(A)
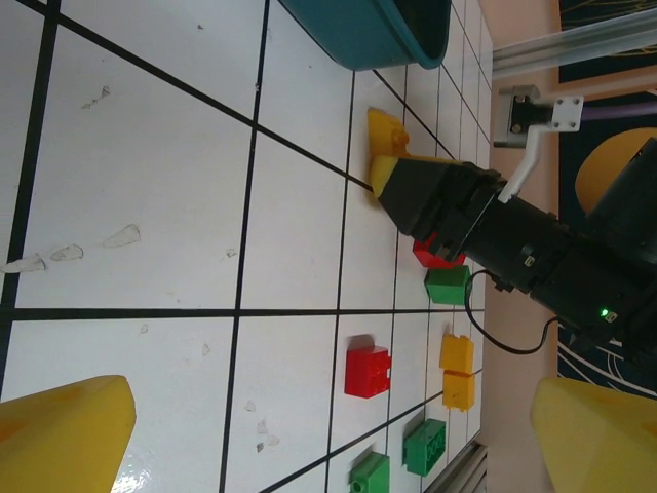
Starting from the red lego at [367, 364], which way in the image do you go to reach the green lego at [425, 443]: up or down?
down

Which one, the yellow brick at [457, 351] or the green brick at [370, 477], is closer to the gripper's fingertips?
green brick

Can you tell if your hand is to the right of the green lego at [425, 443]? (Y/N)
N

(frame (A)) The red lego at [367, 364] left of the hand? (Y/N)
N

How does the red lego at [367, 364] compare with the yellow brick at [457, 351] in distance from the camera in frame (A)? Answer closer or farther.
closer

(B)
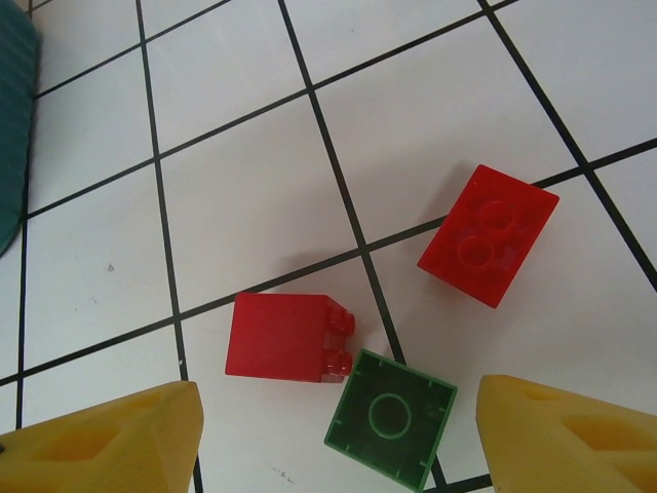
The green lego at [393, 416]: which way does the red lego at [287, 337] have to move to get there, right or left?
right

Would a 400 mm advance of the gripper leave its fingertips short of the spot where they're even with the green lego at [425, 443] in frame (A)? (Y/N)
N

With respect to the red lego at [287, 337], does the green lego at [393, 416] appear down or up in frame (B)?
down

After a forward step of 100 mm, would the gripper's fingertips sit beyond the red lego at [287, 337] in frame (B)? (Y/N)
Y

